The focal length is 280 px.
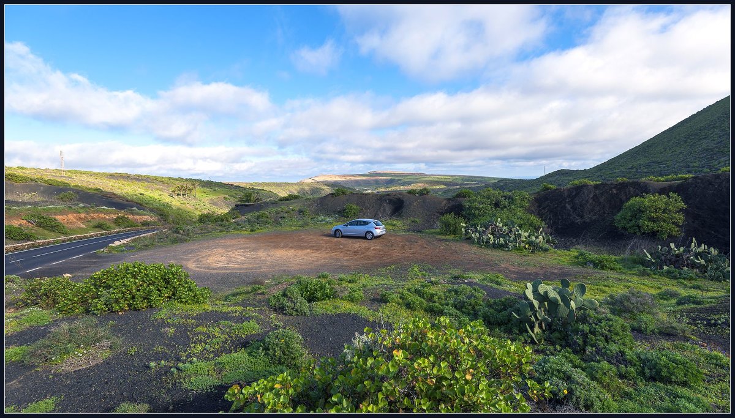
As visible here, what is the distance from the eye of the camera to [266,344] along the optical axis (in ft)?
15.7

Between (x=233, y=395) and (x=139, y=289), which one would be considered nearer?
(x=233, y=395)

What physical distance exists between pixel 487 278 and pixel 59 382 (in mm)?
10616

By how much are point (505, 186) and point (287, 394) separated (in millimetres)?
66296

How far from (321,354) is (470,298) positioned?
4.24 metres

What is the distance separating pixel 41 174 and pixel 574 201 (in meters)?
87.6

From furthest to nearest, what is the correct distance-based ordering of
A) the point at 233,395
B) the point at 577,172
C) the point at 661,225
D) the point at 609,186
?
1. the point at 577,172
2. the point at 609,186
3. the point at 661,225
4. the point at 233,395

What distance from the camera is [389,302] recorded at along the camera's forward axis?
7422 mm

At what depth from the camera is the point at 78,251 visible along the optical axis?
650 inches

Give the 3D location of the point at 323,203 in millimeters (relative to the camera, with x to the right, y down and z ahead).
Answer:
(-5519, -685, 34281)

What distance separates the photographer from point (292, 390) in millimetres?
2330

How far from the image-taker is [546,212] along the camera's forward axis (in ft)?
73.7

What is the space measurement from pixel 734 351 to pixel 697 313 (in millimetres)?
5176

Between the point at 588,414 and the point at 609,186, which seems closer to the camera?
the point at 588,414

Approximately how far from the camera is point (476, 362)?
8.70 ft

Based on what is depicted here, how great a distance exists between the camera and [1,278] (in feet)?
10.9

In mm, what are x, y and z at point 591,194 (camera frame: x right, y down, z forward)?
(17538, -1152, 21609)

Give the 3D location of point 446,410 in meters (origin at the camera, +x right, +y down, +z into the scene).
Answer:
(0.64, 1.62, 2.22)

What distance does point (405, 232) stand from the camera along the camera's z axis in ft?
73.9

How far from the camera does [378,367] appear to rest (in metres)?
2.39

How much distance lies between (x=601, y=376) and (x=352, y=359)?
4.08 metres

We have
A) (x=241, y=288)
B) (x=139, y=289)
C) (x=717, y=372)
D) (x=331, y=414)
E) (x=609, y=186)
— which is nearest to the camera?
(x=331, y=414)

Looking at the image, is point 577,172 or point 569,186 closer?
point 569,186
